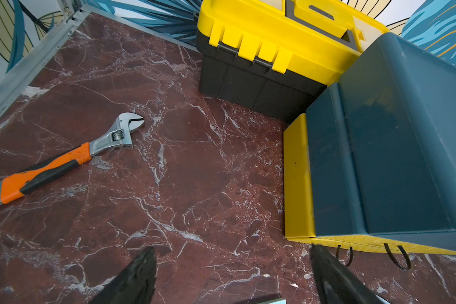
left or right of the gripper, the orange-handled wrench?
left
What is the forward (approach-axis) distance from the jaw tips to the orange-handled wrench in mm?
118 mm
